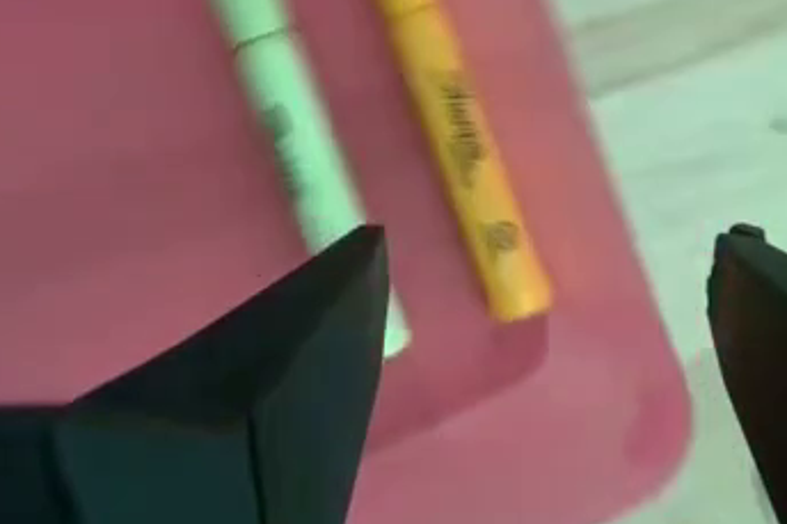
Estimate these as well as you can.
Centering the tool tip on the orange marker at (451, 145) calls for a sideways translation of 1.7 centimeters to the left.
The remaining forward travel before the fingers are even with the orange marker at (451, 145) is 9.9 centimeters.
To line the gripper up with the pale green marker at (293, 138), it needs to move 5.9 centimeters to the left.
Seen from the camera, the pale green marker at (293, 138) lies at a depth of 20.0 centimeters.
